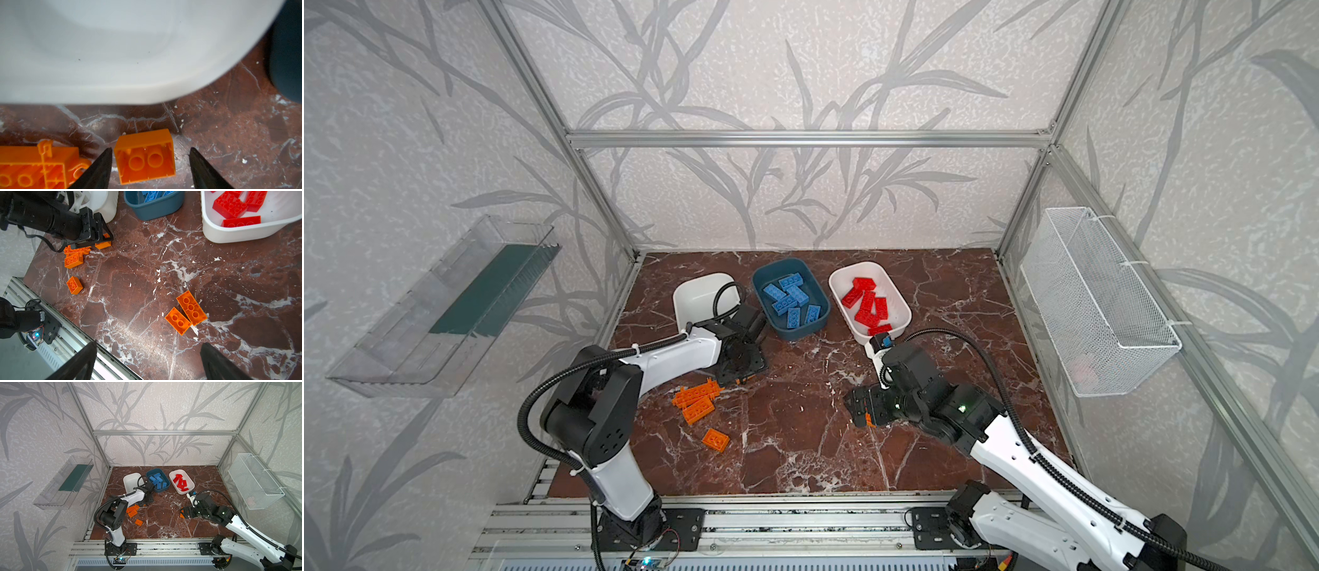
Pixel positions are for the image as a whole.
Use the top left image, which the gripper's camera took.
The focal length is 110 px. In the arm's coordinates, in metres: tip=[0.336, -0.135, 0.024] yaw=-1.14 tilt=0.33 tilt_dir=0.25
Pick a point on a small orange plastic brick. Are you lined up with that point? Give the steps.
Small orange plastic brick: pixel (144, 157)
Spot straight below the gripper: (149, 155)
Error right in the image ≈ -0.004 m
Error up in the image ≈ 0.001 m
Image right, in the arm's axes = (cos(yaw), sin(yaw)) = (cos(-1.14), sin(-1.14)) = (0.418, -0.909)
Image up, in the arm's axes = (-sin(yaw), cos(yaw)) = (0.909, 0.418)
Move = error right * image right + error up * image up = -0.004 * (0.418, -0.909) + 0.001 * (0.909, 0.418) = (-0.001, 0.004) m
Target = tip + move = (0.336, -0.135) + (-0.001, 0.004) = (0.335, -0.131) m
Length of the move = sqrt((-0.001)^2 + 0.004^2) = 0.004 m
Lined up (within 0.02 m)? 0.004 < 0.02, so yes
